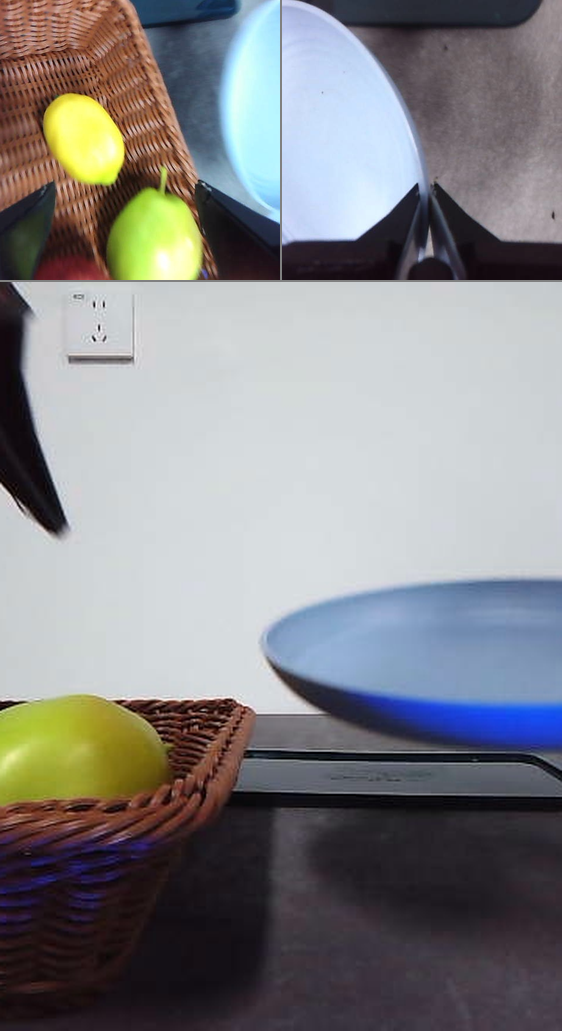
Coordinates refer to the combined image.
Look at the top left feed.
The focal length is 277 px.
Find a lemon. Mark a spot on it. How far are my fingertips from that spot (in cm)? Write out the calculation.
Where the fingertips would meet: at (126, 190), depth ≈ 13.3 cm
Lemon: at (83, 139), depth ≈ 20.5 cm
Forward = object depth − fingertip depth = 20.5 − 13.3 = 7.2 cm
Right of the fingertips ≈ -3.2 cm
Down from the fingertips ≈ -2.3 cm
Distance = √(forward² + right² + down²) = √(7.2² + (-3.2)² + (-2.3)²) = 8.2 cm
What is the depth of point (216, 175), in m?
0.333
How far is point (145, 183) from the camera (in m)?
0.267
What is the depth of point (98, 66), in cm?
27.4
